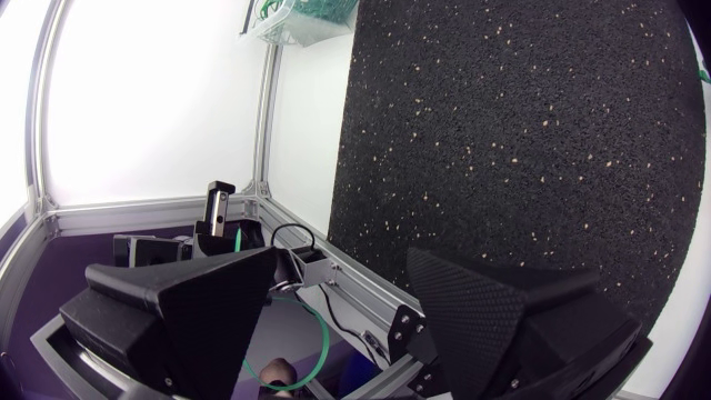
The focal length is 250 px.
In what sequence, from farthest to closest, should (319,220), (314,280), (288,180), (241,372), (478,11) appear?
(241,372) > (288,180) > (319,220) > (314,280) > (478,11)

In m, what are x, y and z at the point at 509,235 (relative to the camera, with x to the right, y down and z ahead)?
(0.196, 0.057, 0.252)

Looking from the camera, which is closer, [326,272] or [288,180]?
[326,272]

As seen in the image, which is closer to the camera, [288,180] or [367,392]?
[367,392]

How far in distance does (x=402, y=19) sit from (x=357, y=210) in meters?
0.343

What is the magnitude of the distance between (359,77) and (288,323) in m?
1.585

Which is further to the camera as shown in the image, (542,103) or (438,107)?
(438,107)

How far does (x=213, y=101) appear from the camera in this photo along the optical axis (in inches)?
25.06

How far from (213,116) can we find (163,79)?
0.197 m

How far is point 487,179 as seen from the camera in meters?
0.273

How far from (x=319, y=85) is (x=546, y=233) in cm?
51.6

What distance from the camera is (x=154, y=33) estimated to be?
17.59 inches

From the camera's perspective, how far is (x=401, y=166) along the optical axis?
37.3cm

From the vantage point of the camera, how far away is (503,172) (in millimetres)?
256

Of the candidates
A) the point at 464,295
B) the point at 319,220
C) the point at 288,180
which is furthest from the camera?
the point at 288,180

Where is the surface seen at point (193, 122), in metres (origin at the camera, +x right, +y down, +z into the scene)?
(-0.434, -0.186, 0.616)

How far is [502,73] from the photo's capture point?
24.0cm

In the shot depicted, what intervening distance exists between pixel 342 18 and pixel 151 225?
0.702m

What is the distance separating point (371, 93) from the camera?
0.408m

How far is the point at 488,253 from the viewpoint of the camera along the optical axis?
0.274m

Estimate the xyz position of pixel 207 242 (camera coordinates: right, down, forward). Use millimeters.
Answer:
(-107, 43, 173)

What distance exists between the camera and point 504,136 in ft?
0.822

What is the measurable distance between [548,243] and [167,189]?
0.854 meters
